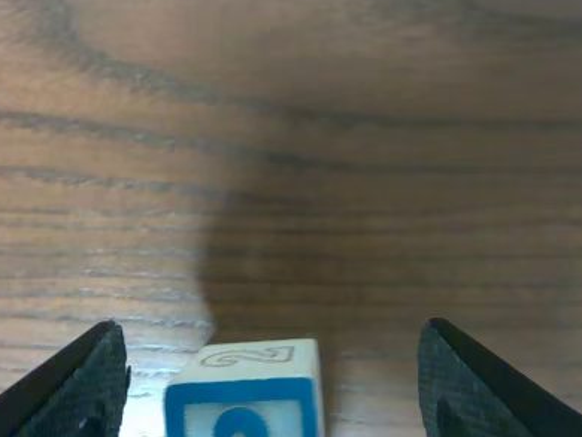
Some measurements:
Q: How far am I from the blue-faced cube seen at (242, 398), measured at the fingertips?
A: 0.9 cm.
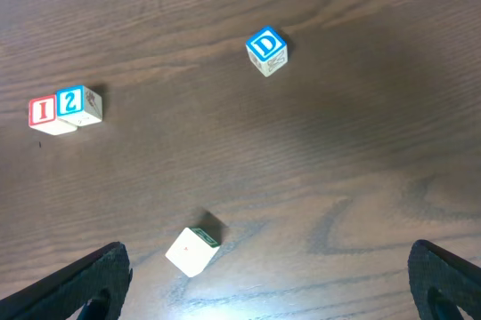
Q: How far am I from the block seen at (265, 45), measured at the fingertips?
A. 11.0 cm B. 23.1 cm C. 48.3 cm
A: B. 23.1 cm
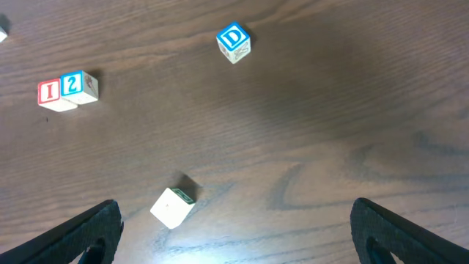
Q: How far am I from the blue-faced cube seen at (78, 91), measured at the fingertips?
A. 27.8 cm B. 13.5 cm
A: A. 27.8 cm
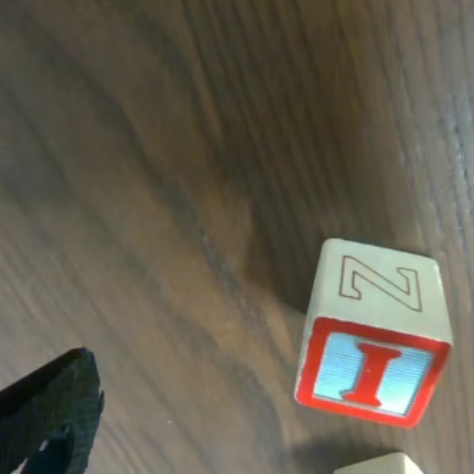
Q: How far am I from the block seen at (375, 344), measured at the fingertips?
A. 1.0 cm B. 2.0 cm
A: B. 2.0 cm
